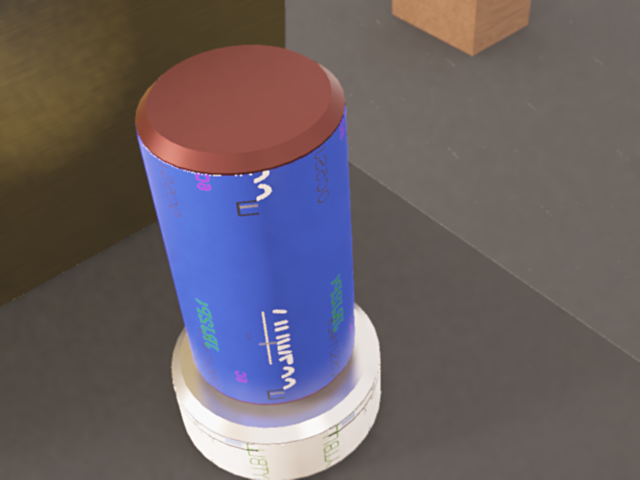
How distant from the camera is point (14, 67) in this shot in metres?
0.350

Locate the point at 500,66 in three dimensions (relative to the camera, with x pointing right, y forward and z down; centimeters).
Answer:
(44.9, 219.0, -43.1)

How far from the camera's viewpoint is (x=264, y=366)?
0.316m

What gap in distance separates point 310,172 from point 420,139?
1762mm

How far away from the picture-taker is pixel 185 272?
29.6 centimetres

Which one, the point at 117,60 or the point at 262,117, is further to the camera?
the point at 117,60

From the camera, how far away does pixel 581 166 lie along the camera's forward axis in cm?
190.0

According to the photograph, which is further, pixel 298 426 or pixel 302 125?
pixel 298 426

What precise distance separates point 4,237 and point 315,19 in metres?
2.092

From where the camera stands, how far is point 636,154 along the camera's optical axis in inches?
75.53

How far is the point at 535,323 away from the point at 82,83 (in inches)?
8.98

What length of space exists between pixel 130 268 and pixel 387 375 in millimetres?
145

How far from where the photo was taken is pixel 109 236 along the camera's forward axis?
449mm

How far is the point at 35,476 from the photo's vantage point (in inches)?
14.23

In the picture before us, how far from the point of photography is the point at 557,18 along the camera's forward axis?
2335 mm

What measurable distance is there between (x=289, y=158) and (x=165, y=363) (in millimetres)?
175

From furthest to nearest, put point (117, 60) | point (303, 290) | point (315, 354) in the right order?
point (117, 60) > point (315, 354) > point (303, 290)

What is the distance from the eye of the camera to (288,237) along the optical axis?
276mm

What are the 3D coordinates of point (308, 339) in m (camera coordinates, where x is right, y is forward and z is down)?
(-0.004, 0.313, 0.035)

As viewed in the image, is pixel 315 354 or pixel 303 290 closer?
pixel 303 290

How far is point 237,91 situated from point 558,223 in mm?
1586

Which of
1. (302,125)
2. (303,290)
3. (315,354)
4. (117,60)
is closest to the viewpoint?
(302,125)

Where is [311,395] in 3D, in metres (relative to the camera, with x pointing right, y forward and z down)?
(-0.003, 0.340, 0.060)
